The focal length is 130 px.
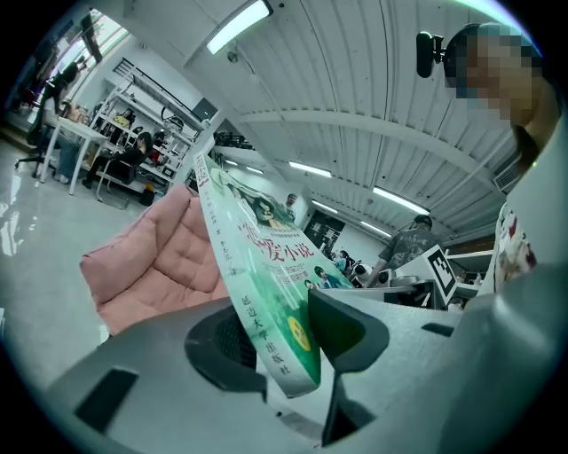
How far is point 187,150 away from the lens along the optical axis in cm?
234.4

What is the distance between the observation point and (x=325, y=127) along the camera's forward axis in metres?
2.10

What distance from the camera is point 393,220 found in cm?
363.2

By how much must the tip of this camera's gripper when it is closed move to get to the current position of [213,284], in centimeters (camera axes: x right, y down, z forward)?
(-39.5, 27.4, 54.3)

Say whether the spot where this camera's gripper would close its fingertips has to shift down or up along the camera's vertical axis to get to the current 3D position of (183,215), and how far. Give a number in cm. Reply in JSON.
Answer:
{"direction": "up", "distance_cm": 10.5}

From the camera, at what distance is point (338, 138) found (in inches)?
86.52

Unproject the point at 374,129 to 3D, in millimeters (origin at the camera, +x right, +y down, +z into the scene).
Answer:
(1254, -1337, 1418)

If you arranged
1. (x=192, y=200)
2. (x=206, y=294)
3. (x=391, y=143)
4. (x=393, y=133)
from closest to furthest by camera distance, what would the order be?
(x=206, y=294)
(x=192, y=200)
(x=393, y=133)
(x=391, y=143)

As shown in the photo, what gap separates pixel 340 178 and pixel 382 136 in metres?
1.98

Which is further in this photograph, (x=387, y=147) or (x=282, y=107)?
(x=282, y=107)

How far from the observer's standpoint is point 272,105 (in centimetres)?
213.2

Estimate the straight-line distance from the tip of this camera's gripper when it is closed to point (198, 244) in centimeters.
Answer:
77.8

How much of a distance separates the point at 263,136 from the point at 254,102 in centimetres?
117.7

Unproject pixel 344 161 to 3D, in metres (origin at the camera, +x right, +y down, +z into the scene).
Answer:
(1.394, -1.447, 2.751)

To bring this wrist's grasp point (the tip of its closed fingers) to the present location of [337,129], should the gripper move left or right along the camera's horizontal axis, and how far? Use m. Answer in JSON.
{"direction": "right", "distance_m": 0.949}

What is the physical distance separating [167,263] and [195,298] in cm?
23.2

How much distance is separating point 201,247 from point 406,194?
363.1cm

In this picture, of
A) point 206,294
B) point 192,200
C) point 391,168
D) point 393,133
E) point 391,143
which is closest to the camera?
point 206,294

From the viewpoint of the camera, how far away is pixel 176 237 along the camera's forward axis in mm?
629

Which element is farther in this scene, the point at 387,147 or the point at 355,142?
the point at 355,142

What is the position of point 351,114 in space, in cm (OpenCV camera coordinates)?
(99.4, -161.4, 150.7)

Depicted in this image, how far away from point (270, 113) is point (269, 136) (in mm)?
935

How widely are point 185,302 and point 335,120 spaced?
2.63 metres

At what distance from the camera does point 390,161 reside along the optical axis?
189.3cm

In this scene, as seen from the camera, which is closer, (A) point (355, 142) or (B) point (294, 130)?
(A) point (355, 142)

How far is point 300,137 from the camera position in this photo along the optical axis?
277.9cm

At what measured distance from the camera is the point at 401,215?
3057 millimetres
